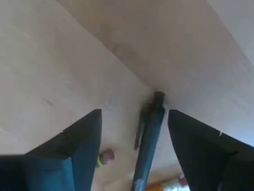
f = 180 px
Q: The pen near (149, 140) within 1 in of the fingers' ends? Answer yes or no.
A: yes
